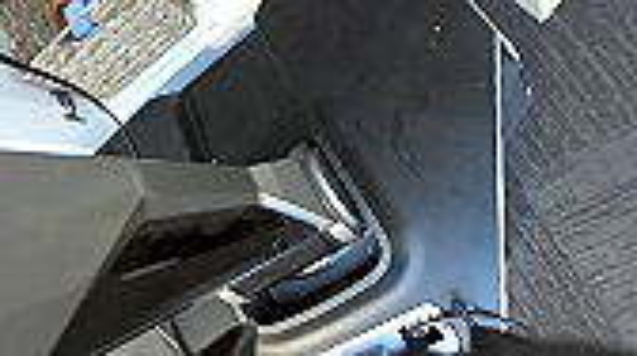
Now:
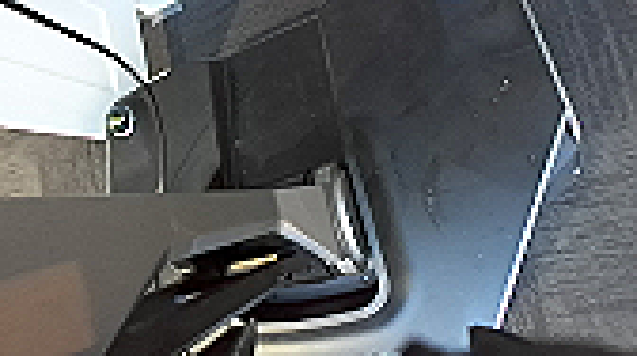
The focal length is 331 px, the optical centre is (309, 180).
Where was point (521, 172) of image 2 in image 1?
[476, 100]
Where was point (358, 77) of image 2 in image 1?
[306, 65]
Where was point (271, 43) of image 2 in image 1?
[219, 64]
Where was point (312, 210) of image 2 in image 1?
[291, 180]
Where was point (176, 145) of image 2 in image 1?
hidden
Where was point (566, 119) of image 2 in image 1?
[500, 42]
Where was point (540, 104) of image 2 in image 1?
[471, 35]
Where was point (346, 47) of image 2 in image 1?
[288, 43]
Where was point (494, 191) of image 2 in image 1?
[458, 125]
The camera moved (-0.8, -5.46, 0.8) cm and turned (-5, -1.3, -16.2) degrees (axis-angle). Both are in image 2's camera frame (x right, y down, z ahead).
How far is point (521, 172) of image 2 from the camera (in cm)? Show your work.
In image 1: (476, 100)
Lens distortion: small
With the camera's turn undone = (476, 100) rotated by (5, 1.3, 16.2) degrees = (509, 121)
Shift in y = 121 - 172 = -51 px
Pixels from centre = 121 - 180 = -59 px
Depth = (focal length × move down - pixels from centre × move ahead) / shift = (331 × (-5.46) - (-59) × 0.8) / (-51) = (-1807.26 - (-47.2)) / (-51) = -1760.06 / (-51) = 34.5 cm
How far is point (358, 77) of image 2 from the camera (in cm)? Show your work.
In image 1: (306, 65)
Lens distortion: small
With the camera's turn undone = (306, 65) rotated by (5, 1.3, 16.2) degrees = (351, 37)
Shift in y = 37 - 77 = -40 px
Pixels from centre = 37 - 180 = -143 px
Depth = (focal length × move down - pixels from centre × move ahead) / shift = (331 × (-5.46) - (-143) × 0.8) / (-40) = (-1807.26 - (-114.4)) / (-40) = -1692.86 / (-40) = 42.3 cm
